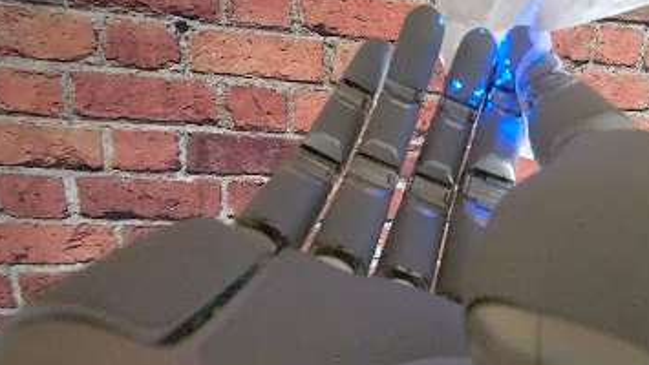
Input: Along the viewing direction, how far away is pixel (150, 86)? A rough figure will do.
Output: 0.66 metres.
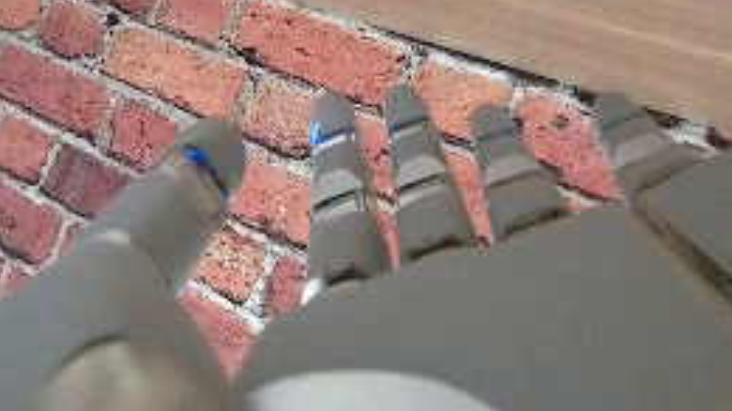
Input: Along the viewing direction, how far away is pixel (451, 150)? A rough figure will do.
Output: 0.55 metres.
